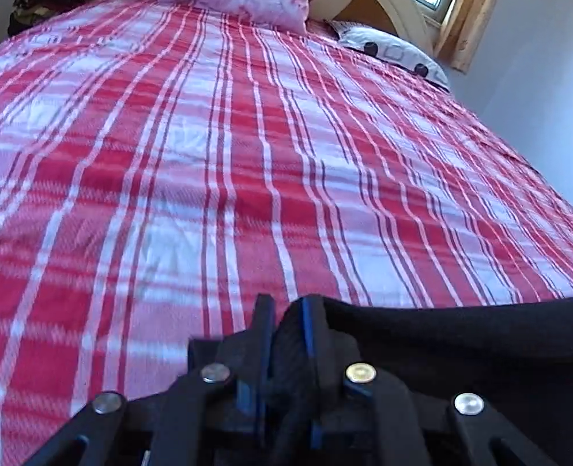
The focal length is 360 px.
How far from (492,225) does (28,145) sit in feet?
1.854

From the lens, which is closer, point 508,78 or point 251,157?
point 251,157

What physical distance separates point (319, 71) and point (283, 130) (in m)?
0.423

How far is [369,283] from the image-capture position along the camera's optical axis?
0.881ft

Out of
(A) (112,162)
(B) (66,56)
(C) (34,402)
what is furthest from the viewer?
(B) (66,56)

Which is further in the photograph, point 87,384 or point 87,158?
point 87,158

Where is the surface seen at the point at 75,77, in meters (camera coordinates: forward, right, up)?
(0.343, -0.258, 0.186)

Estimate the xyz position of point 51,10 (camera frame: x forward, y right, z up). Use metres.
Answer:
(0.902, -0.885, 0.817)

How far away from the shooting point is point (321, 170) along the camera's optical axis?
35.9 cm

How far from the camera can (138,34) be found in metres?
0.559

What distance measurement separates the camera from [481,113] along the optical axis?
6.920 feet

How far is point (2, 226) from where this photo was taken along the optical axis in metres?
0.171

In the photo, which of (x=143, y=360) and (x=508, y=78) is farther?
(x=508, y=78)

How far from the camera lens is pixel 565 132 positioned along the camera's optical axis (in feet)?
5.064

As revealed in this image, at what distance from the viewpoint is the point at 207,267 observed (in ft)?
0.731

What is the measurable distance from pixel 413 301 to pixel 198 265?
17.1 cm

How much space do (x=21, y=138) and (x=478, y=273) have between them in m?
0.468

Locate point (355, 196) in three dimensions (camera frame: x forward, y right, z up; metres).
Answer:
(0.355, 0.071, 0.037)

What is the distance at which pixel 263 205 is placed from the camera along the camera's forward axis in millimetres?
289

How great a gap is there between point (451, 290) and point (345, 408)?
264mm

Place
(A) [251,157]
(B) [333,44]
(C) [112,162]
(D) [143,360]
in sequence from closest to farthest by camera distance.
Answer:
(D) [143,360] → (C) [112,162] → (A) [251,157] → (B) [333,44]

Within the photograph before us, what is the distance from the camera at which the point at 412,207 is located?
38.3 centimetres

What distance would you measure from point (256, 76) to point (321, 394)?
0.570 metres
